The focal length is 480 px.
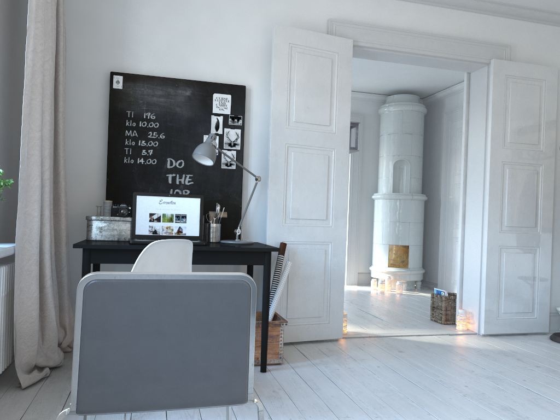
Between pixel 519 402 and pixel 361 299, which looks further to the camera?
pixel 361 299

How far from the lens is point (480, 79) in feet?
13.9

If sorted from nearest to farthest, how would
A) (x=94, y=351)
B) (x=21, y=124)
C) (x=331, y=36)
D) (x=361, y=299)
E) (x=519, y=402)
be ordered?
(x=94, y=351), (x=519, y=402), (x=21, y=124), (x=331, y=36), (x=361, y=299)

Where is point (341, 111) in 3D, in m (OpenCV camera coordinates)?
(0.47, -0.83, 3.74)

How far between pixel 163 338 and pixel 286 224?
2.41 metres

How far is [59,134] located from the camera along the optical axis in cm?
301

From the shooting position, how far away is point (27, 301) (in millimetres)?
2546

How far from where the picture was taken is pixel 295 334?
11.8 ft

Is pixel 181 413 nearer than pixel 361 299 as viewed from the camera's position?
Yes

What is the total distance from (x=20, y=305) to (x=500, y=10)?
13.9ft

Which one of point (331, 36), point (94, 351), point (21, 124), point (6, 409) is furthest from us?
point (331, 36)

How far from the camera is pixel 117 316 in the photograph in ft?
3.78

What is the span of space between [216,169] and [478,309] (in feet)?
8.34

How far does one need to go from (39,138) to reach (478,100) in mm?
3530

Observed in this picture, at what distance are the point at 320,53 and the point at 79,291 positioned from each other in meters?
3.02

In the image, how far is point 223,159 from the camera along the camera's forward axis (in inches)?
139

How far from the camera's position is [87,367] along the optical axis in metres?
1.16

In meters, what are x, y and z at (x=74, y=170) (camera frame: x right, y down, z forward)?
(-1.42, -0.33, 3.34)

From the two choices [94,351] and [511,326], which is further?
[511,326]

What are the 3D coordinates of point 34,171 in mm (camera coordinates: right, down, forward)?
(-1288, -246, 2541)

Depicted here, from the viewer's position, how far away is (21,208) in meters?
2.45

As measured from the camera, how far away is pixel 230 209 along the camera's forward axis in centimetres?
356

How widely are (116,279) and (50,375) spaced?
2.01m
